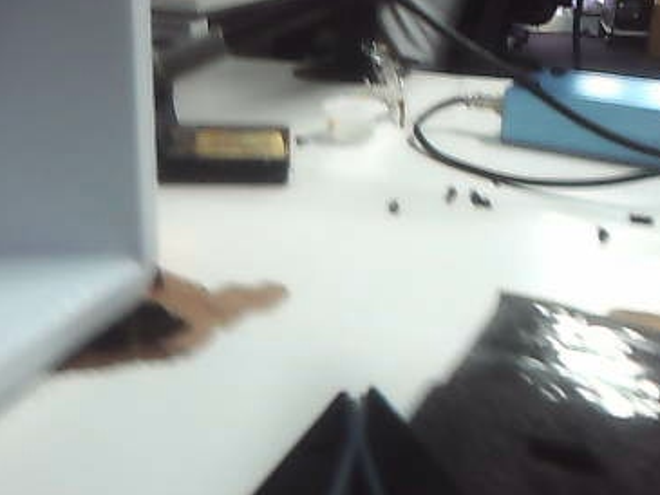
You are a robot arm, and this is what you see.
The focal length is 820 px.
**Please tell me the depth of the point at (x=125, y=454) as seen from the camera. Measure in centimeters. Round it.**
24 centimeters

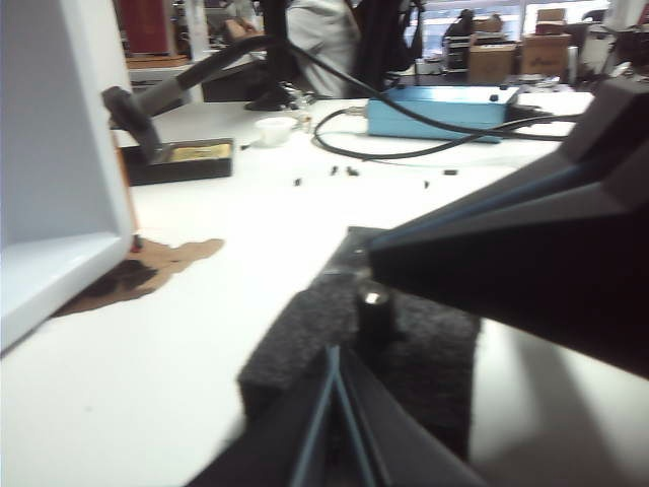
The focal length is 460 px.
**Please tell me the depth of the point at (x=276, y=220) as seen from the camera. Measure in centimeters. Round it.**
31 centimeters

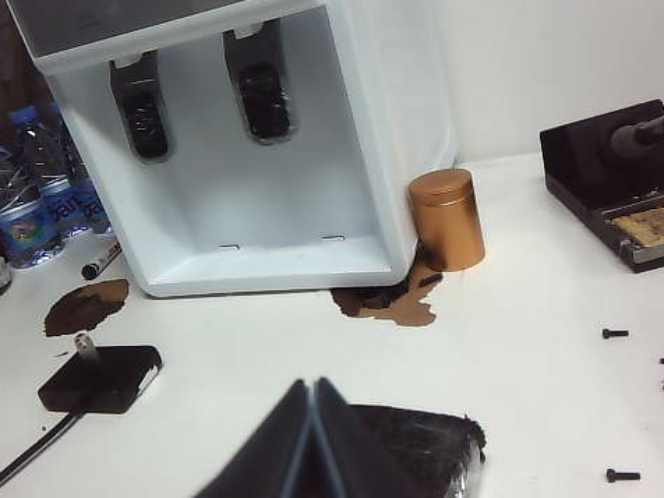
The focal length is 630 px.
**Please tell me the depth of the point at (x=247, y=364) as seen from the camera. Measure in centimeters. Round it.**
43 centimeters

